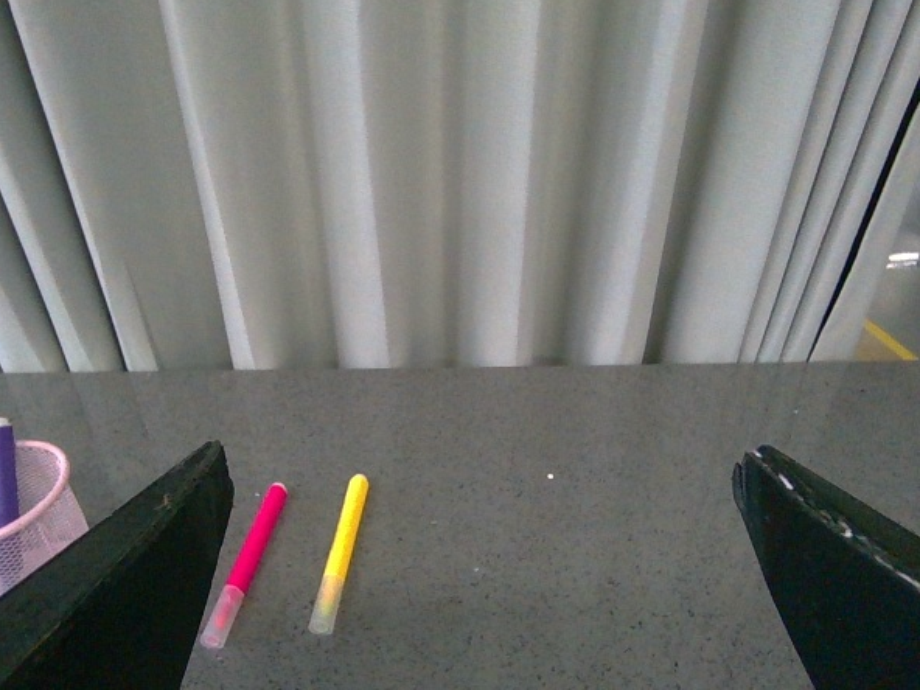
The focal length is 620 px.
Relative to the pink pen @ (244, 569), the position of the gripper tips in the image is higher.
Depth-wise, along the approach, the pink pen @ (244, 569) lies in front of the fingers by 7.9 in.
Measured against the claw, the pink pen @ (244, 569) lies left.
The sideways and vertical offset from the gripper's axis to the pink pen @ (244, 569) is 5.1 in to the left and 11.1 in down.
